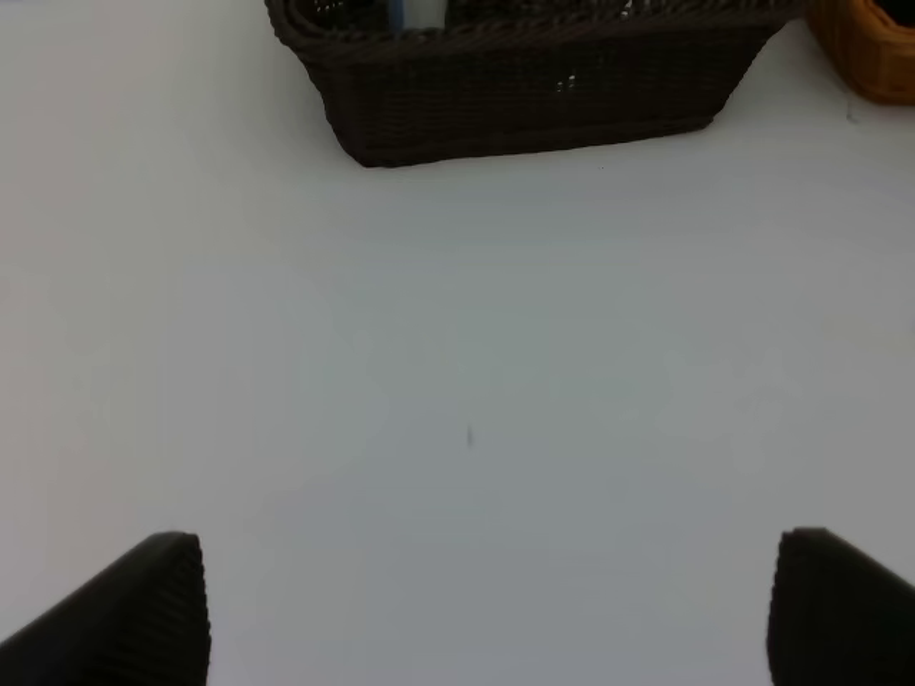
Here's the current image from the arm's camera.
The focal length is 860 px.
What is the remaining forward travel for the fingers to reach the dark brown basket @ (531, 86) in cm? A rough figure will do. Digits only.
41

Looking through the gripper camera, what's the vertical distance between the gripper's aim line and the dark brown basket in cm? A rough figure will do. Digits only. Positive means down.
-2

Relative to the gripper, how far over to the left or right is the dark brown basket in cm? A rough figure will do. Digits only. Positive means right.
4

